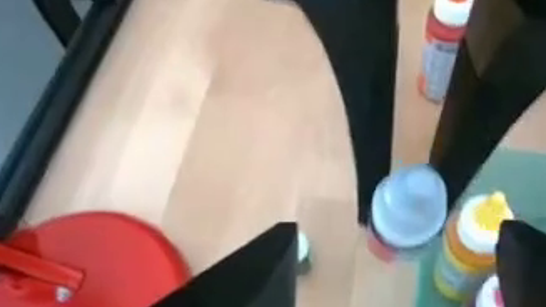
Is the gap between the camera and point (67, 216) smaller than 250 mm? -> No
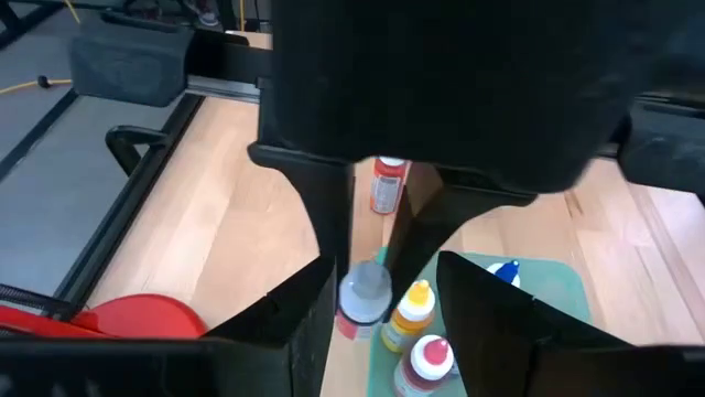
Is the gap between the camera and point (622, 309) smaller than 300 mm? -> No
